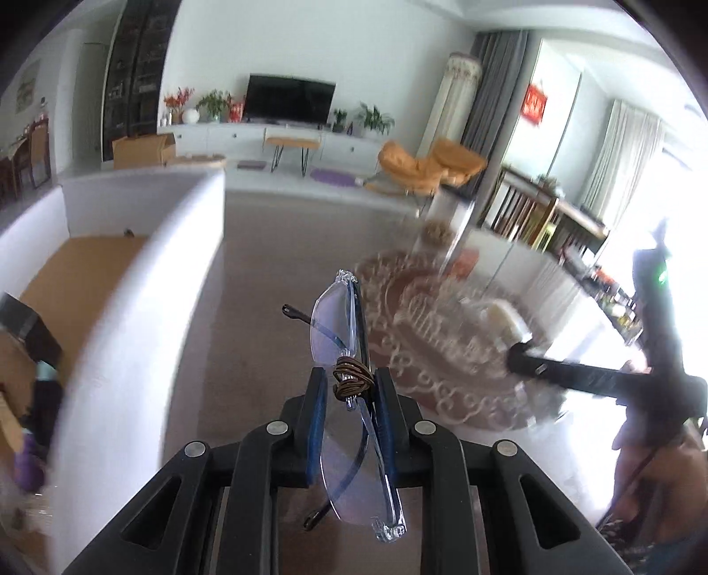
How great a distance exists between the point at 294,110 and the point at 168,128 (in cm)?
137.1

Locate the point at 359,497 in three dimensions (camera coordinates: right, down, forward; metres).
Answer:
(0.005, 0.083, 0.100)

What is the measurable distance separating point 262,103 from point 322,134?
2.434 feet

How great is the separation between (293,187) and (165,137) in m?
1.45

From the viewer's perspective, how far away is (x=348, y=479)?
10.5 centimetres

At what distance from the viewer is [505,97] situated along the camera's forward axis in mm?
1751

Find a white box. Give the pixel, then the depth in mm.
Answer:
(146, 274), 163 mm

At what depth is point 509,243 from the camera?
758mm

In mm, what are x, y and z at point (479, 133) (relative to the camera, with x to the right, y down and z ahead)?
(1368, -1821, 2200)

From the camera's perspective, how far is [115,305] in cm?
12.6

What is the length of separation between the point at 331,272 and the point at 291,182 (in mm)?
2041

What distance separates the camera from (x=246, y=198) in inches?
20.03

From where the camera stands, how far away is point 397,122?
2.40 meters

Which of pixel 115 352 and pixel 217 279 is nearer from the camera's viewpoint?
pixel 115 352

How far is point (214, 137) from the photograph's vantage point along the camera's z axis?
7.087ft

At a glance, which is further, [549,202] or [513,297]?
[549,202]

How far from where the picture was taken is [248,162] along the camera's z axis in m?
2.35

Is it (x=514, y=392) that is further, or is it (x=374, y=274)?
(x=374, y=274)
